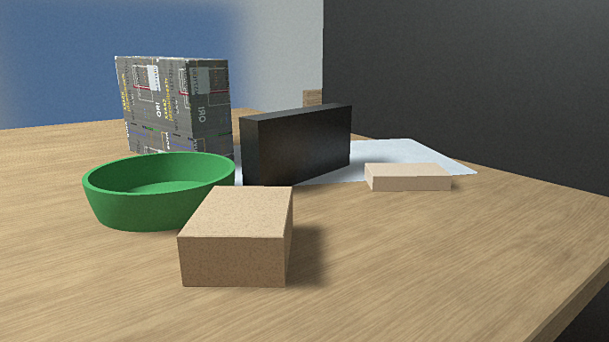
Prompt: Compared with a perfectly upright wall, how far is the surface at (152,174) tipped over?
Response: Approximately 11 deg.

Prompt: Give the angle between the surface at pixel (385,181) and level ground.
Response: Approximately 90 deg.

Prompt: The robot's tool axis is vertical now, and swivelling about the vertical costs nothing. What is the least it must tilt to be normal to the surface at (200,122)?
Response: Approximately 90 deg.

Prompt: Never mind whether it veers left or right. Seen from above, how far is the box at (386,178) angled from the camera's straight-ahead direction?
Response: Approximately 88 deg.

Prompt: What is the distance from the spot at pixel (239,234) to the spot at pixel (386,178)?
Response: Approximately 22.7 centimeters.

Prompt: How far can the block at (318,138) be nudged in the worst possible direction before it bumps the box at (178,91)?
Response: Approximately 9.1 centimeters.

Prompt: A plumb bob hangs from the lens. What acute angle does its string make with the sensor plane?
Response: Approximately 18 deg.

